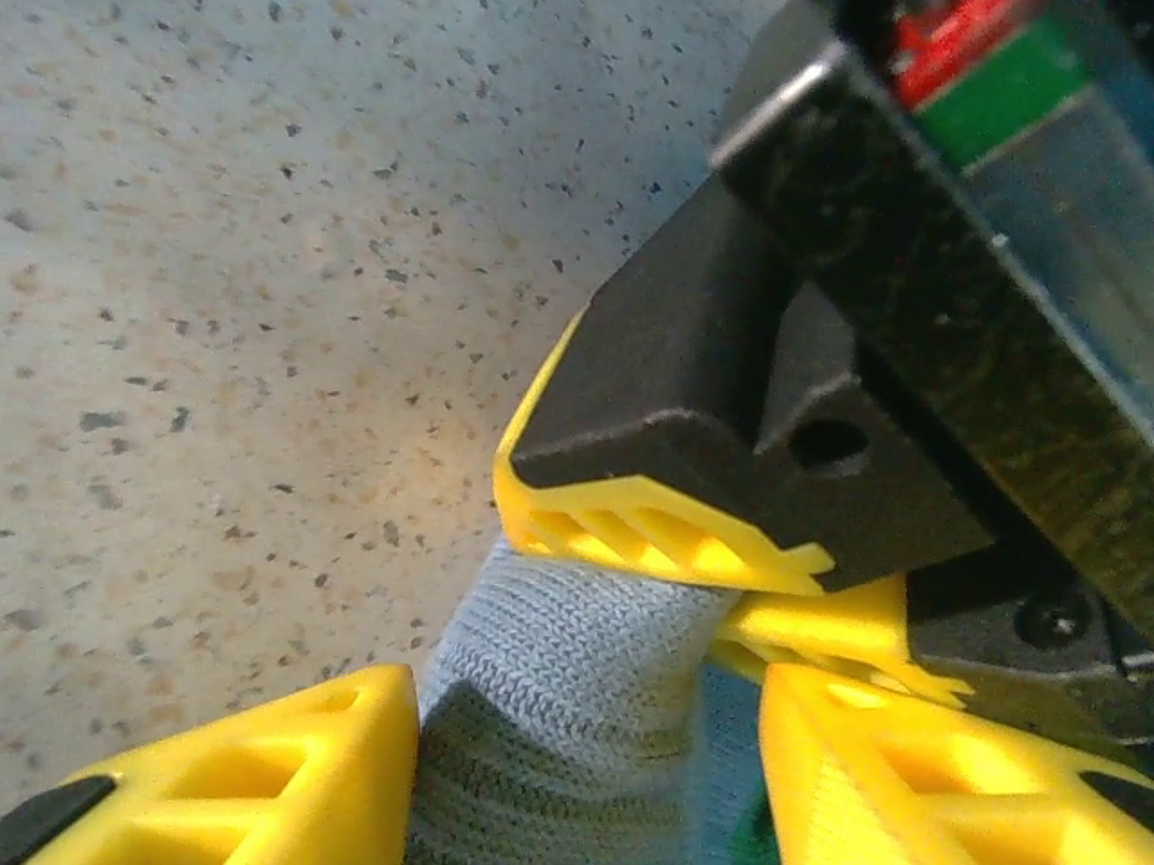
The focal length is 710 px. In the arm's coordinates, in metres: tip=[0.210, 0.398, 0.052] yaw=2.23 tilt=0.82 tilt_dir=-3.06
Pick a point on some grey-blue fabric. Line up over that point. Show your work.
Grey-blue fabric: pixel (559, 685)
Where the gripper would land: (590, 701)
Offset right in the picture ~ -0.003 m
Offset up in the picture ~ 0.002 m
Picture right, in the arm's axes = (cos(yaw), sin(yaw)) = (cos(2.23), sin(2.23)) = (-0.612, 0.790)
Picture up, in the arm's axes = (-sin(yaw), cos(yaw)) = (-0.790, -0.612)
Move = offset right * picture right + offset up * picture up = -0.003 * (-0.612, 0.790) + 0.002 * (-0.790, -0.612) = (0.000, -0.004) m
Target = tip + move = (0.210, 0.398) + (0.000, -0.004) = (0.210, 0.394) m
Length of the move = sqrt(0.000**2 + (-0.004)**2) = 0.004 m
Lined up before the move (within 0.02 m)? 0.004 < 0.02, so yes
